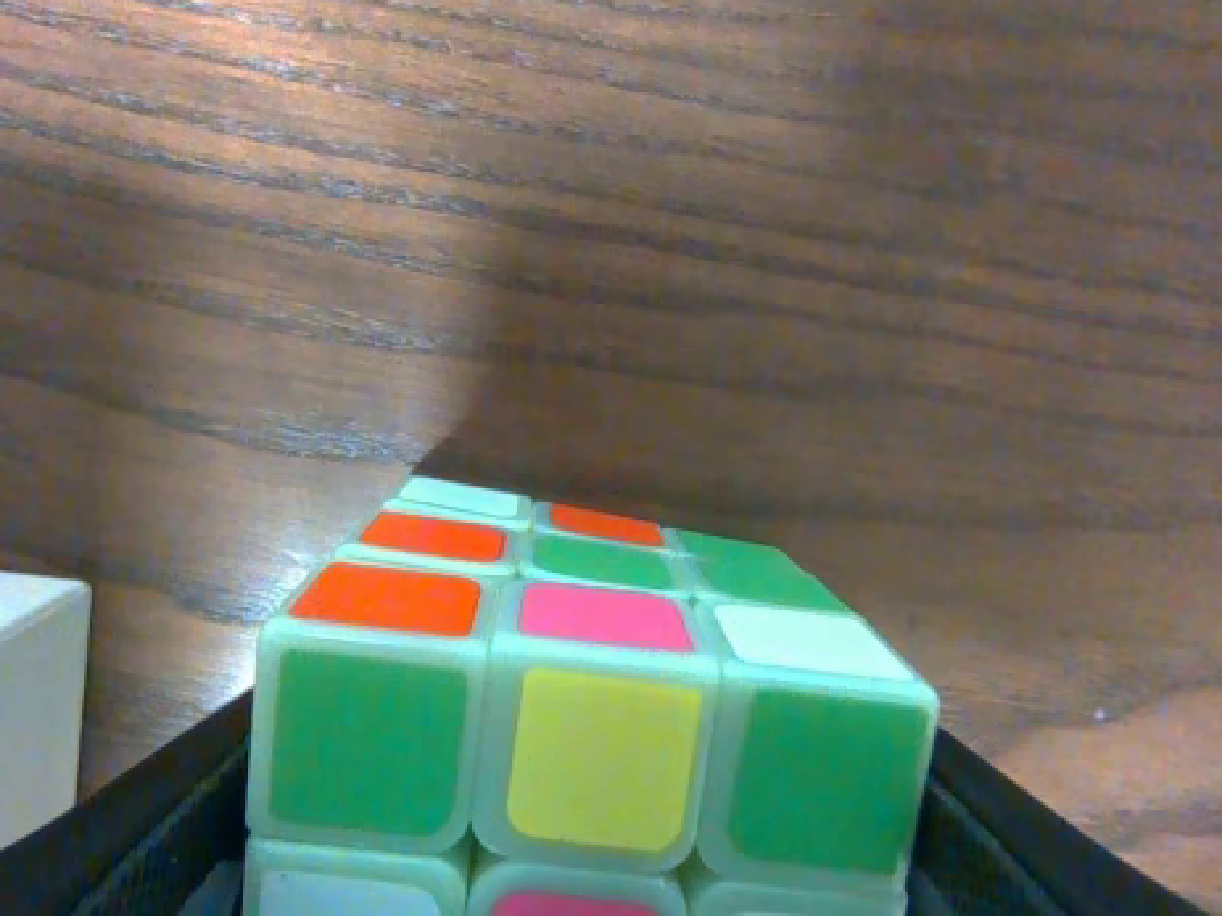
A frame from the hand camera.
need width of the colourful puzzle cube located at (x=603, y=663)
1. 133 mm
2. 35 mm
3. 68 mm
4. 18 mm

4

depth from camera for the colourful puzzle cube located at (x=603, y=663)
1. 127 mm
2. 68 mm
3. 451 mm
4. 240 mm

2

